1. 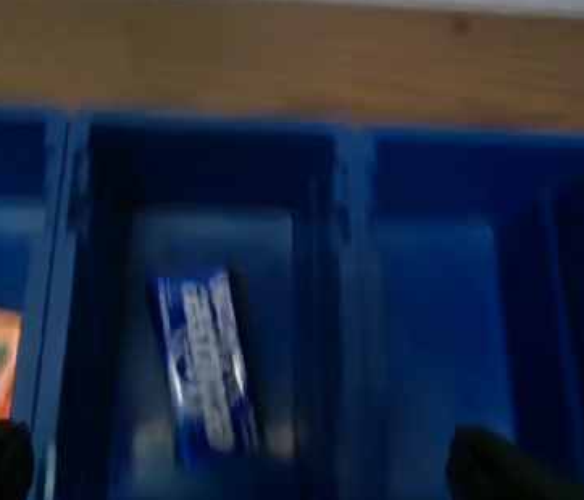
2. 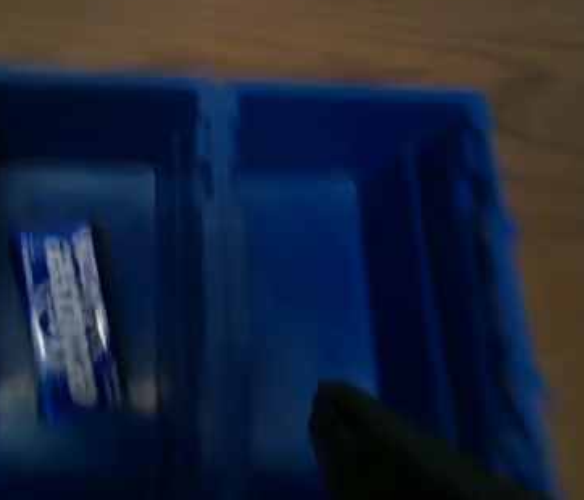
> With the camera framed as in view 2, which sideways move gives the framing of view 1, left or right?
Left.
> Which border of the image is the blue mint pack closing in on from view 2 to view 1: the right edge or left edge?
Right edge.
